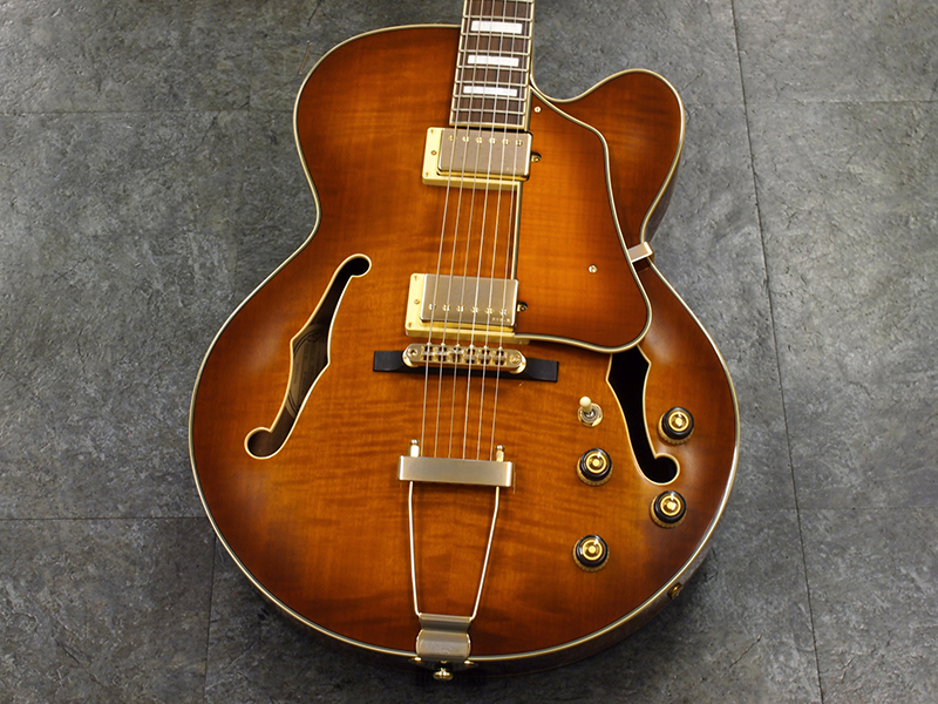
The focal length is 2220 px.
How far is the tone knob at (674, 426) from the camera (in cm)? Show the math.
Edges: (676, 407), (676, 444)
Physical size ≈ 2.7 cm
Size in the image = 444 − 407 = 37 px
Distance from the camera = focal length × physical size ÷ size in the image = 2220 × 2.7 ÷ 37 = 162.0 cm
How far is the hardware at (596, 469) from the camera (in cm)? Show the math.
Edges: (595, 447), (595, 485)
Physical size ≈ 2.7 cm
Size in the image = 485 − 447 = 38 px
Distance from the camera = focal length × physical size ÷ size in the image = 2220 × 2.7 ÷ 38 = 157.7 cm
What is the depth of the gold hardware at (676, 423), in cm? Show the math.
Edges: (676, 407), (676, 444)
Physical size ≈ 2.7 cm
Size in the image = 444 − 407 = 37 px
Distance from the camera = focal length × physical size ÷ size in the image = 2220 × 2.7 ÷ 37 = 162.0 cm
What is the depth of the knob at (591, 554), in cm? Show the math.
Edges: (591, 534), (591, 570)
Physical size ≈ 2.5 cm
Size in the image = 570 − 534 = 36 px
Distance from the camera = focal length × physical size ÷ size in the image = 2220 × 2.5 ÷ 36 = 154.2 cm
